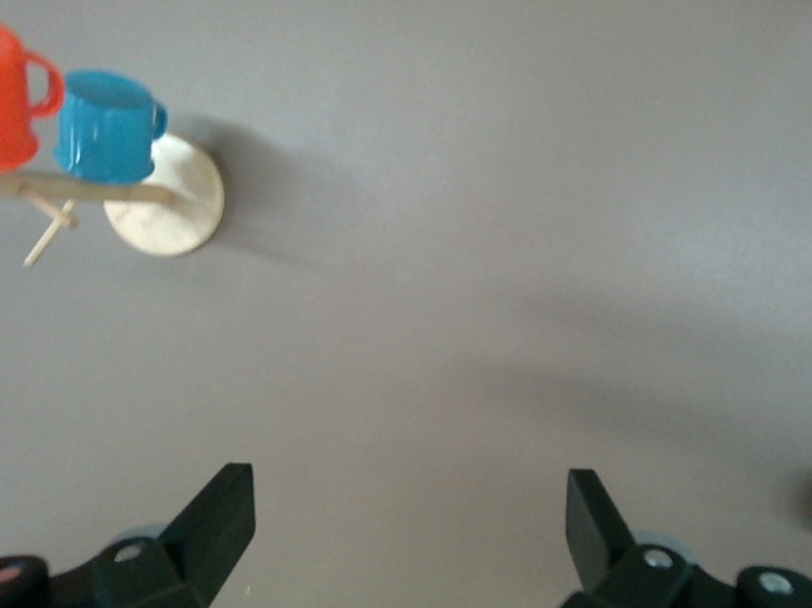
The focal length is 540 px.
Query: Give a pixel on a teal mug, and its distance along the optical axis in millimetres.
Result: <108, 128>, 426 mm
